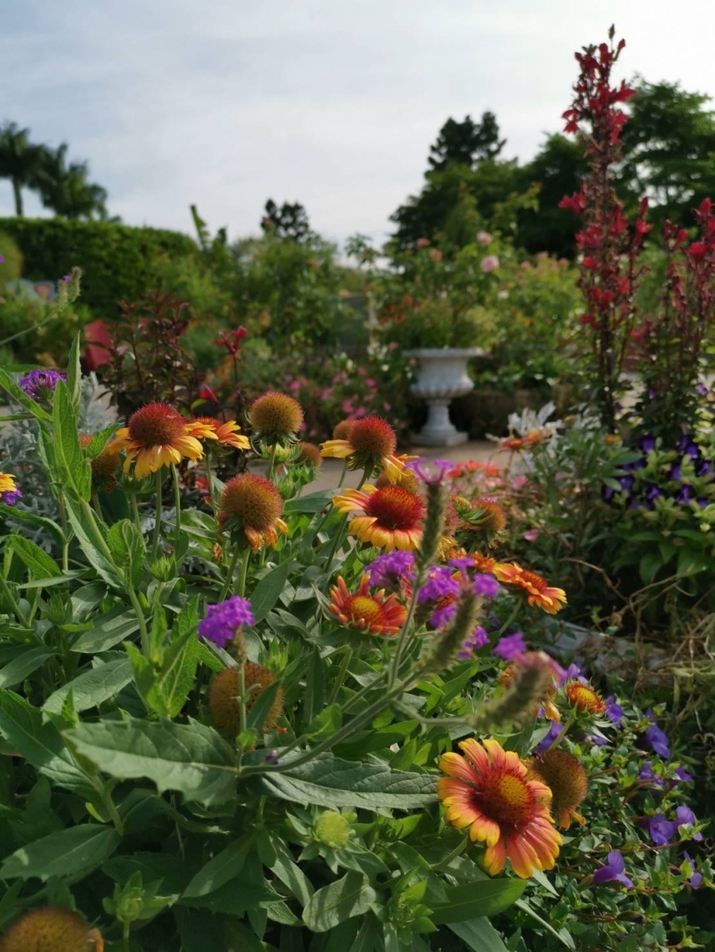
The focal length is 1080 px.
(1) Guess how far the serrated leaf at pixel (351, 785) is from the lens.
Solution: It's 25.9 in away.
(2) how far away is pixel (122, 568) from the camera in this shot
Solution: Maybe 28.3 in.
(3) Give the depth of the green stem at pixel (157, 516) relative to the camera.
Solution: Roughly 30.6 in.
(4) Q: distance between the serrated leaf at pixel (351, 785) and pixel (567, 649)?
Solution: About 20.1 in.
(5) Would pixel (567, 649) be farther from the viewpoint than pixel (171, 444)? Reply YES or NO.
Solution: YES
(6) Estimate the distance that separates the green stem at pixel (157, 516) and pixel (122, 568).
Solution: I'd say 2.6 in.
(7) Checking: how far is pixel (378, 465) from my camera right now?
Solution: It's roughly 31.8 in from the lens.
